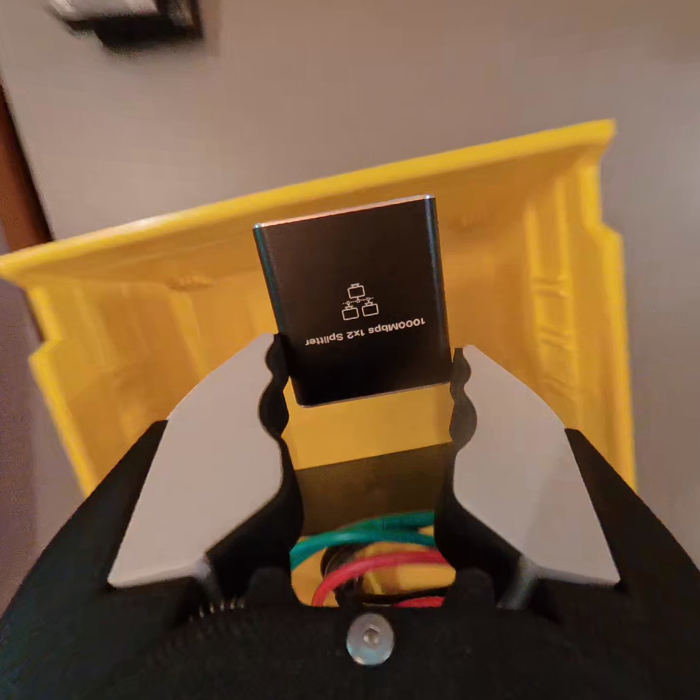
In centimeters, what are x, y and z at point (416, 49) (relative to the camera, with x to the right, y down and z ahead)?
(3.6, -15.8, 21.6)

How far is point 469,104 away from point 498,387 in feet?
0.616

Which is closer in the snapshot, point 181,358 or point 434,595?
point 181,358

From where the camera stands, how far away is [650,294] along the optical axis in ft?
0.739

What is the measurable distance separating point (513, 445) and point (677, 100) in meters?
0.245

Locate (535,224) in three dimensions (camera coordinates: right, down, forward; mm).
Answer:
(82, -54, 169)

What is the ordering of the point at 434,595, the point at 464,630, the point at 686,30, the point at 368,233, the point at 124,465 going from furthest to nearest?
the point at 434,595, the point at 686,30, the point at 368,233, the point at 124,465, the point at 464,630

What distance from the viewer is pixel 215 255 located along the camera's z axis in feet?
0.608

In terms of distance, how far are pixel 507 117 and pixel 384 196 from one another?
0.414 ft

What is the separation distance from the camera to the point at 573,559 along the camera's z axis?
0.059 meters

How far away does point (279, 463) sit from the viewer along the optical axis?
0.080m

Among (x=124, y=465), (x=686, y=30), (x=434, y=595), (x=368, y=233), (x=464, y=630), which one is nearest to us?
(x=464, y=630)

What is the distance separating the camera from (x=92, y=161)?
0.241 m

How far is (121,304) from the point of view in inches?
7.71

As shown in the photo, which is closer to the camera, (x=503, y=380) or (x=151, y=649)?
(x=151, y=649)

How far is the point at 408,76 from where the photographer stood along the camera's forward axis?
0.716ft

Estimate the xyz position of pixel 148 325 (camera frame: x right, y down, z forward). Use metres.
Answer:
(-0.102, -0.011, 0.210)

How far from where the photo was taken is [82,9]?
0.651 feet

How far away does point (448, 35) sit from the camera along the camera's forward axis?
0.699 feet

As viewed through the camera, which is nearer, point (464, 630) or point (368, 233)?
point (464, 630)

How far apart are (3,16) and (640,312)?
0.388m

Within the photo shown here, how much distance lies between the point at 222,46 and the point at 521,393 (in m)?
0.241

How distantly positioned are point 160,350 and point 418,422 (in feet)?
0.505
